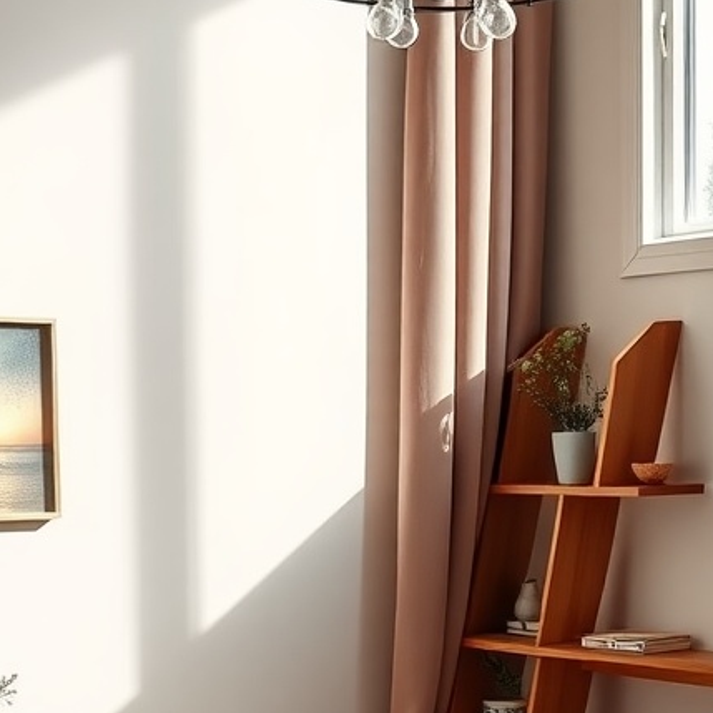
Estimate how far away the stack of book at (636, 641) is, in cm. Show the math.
Opposite edges: (580, 642), (692, 642)
Actual span ~ 24.9 cm
Apparent span = 692 - 580 = 112 px
Focal length ~ 1870 px
Distance from the camera = focal length * actual span / apparent span = 1870 * 24.9 / 112 = 415.7 cm
